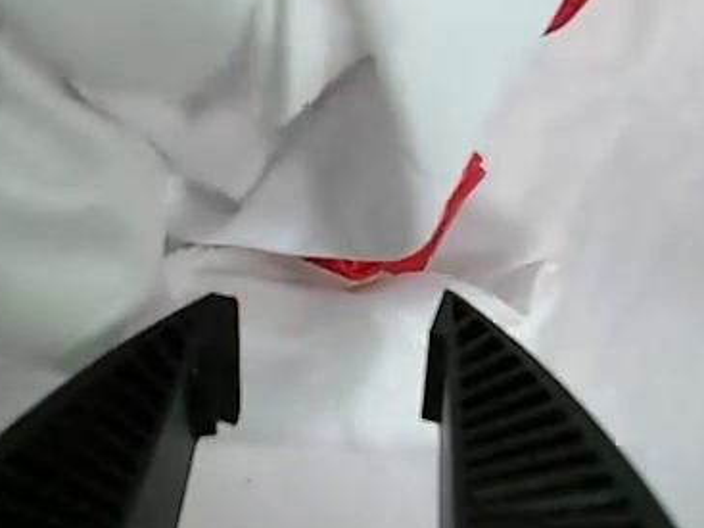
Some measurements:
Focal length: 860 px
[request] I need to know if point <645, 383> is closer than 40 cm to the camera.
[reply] yes
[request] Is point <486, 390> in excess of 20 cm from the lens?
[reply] no
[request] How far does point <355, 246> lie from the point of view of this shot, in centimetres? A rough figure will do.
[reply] 13 cm
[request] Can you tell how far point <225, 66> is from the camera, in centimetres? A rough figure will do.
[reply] 10 cm
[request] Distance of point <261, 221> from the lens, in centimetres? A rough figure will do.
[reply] 13 cm
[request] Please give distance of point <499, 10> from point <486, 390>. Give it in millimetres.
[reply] 46 mm
